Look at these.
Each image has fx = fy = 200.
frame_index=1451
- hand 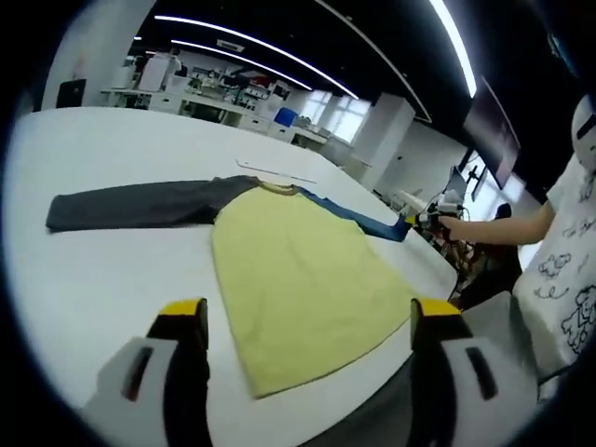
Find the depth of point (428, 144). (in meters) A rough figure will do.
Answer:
4.30
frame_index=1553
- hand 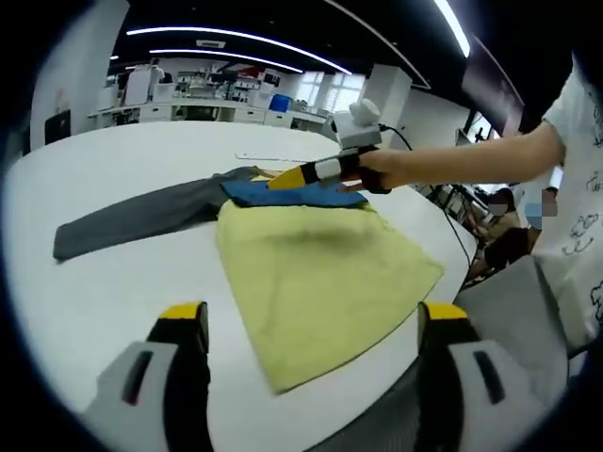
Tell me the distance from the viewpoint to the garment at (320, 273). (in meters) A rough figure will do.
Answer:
0.25
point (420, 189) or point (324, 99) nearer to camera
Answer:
point (420, 189)
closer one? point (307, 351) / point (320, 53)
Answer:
point (307, 351)
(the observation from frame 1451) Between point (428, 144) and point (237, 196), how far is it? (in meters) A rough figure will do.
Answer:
5.57
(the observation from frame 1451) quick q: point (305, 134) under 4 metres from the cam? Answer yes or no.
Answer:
Yes.
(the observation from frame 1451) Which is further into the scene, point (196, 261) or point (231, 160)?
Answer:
point (231, 160)
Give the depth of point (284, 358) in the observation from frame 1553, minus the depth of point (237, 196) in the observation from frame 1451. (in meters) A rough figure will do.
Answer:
-0.22
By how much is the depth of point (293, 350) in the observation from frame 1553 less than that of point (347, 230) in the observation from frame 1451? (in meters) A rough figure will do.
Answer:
0.31
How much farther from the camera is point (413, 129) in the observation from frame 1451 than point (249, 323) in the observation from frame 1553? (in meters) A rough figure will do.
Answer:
4.42
